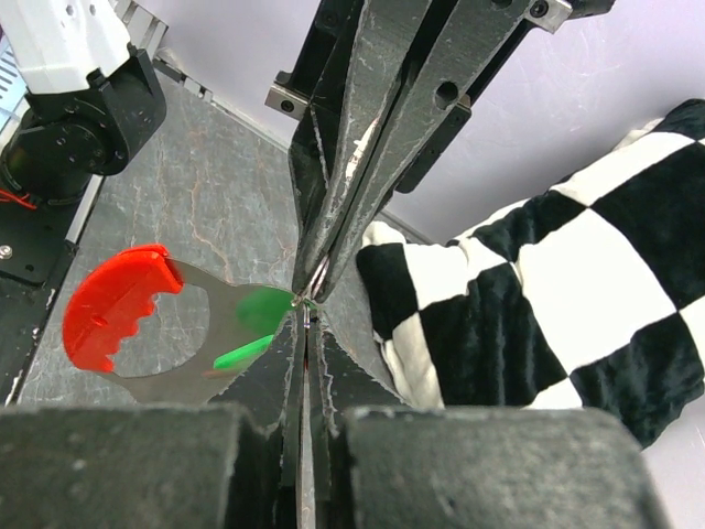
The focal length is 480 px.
Check whether the distance from the camera to the surface at (520,177) is below 21 inches. Write 1 for yes and 0 for no.
Answer:
0
From the viewpoint of this shot, is the surface at (335,81) under 10 inches away? Write 1 for yes and 0 for no.
Answer:
1
Quick one: how much further out is the surface at (531,88) than the surface at (111,198), in inches? Round it.
Answer:
10
The surface at (685,471) — depth, in inches? Round it.
Answer:
26
Distance from camera to the surface at (237,205): does it exceed 50 inches? Write 1 for yes and 0 for no.
Answer:
0
